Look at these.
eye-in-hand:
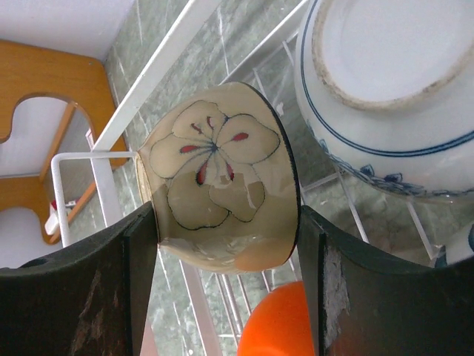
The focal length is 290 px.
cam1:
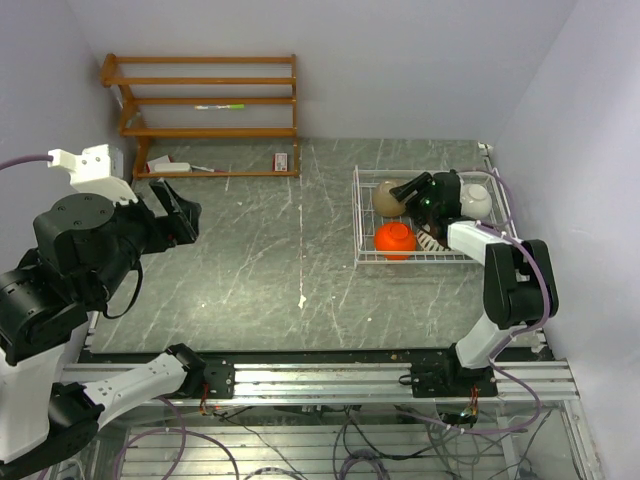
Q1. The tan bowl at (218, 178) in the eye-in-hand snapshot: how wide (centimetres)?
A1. 6.4

